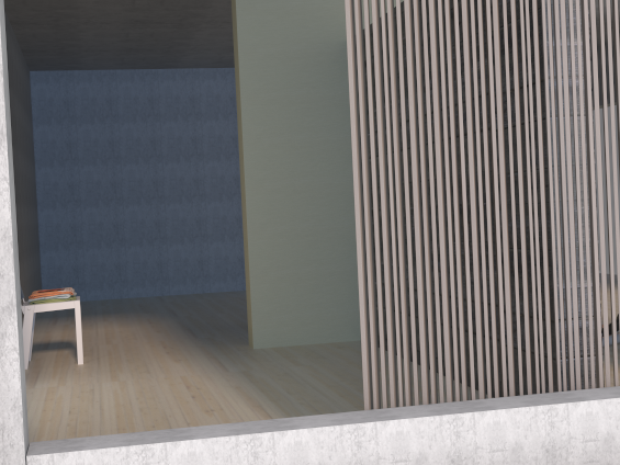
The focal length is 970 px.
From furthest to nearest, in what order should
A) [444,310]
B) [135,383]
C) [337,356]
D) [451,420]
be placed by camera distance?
[337,356], [135,383], [444,310], [451,420]

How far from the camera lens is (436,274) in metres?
3.36

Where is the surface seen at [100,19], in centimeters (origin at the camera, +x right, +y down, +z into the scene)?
(-189, -192, 877)

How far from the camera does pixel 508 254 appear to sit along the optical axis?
3.44 m

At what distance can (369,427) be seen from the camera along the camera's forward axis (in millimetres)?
3097

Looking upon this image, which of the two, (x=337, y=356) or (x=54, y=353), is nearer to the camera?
(x=337, y=356)

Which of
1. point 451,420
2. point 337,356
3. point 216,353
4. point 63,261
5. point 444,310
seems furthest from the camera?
point 63,261

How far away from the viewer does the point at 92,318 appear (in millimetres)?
9510

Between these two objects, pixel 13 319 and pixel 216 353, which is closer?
pixel 13 319

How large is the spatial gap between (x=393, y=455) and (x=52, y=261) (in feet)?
29.9

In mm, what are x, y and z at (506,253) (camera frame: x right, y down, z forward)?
(689, 75, 3416)

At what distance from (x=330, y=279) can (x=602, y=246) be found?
355 cm

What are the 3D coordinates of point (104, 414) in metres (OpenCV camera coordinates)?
(-1.01, 0.89, 4.76)

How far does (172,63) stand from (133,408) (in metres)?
7.22

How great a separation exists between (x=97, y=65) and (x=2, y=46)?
871cm

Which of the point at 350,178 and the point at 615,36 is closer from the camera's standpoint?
the point at 615,36

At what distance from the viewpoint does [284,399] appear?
4.90 metres

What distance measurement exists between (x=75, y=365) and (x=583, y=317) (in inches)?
154

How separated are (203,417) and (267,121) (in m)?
2.79

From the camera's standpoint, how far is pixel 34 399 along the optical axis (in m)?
5.24

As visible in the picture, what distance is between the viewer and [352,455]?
122 inches

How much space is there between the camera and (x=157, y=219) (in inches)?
467

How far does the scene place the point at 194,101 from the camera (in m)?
11.9
